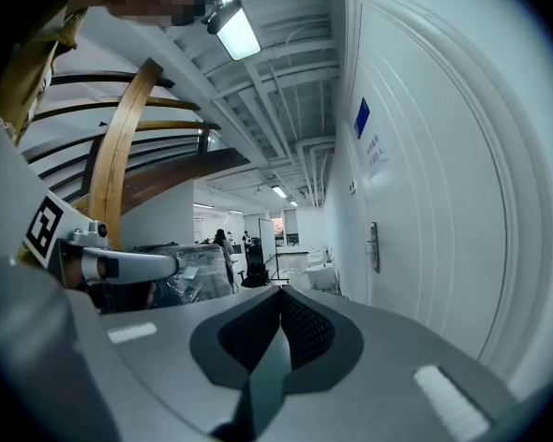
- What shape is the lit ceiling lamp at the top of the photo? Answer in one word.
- Rectangular
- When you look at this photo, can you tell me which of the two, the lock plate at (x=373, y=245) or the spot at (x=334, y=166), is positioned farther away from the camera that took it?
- The spot at (x=334, y=166)
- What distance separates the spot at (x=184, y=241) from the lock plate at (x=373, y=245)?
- 288 cm
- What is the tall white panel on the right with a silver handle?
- It is a closed door.
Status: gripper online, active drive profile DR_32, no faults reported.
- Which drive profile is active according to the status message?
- DR_32
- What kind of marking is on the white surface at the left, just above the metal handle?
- A black and white square marker
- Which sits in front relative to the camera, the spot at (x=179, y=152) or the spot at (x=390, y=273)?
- The spot at (x=390, y=273)
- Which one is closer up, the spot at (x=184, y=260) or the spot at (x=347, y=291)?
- The spot at (x=184, y=260)
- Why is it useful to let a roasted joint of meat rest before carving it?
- Resting helps the meat hold on to its juices when it is cut.
